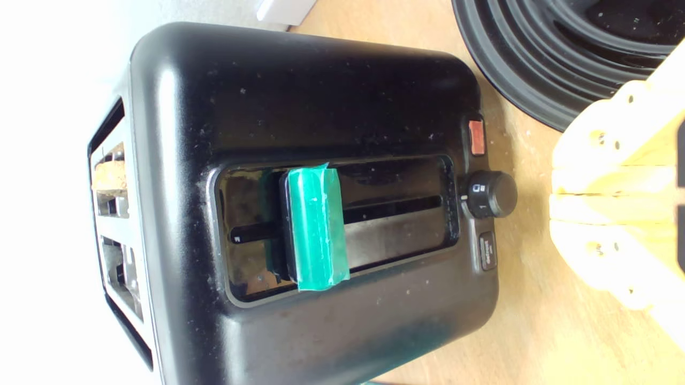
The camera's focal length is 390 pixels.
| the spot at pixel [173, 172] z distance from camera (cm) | 18.4 |
